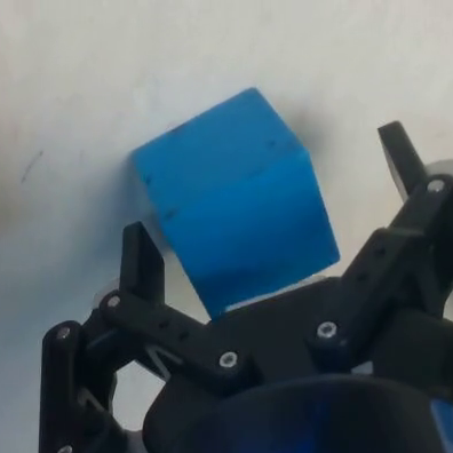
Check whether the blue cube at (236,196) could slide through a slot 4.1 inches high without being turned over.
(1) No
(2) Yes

2

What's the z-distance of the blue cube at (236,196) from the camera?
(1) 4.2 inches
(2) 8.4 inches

2

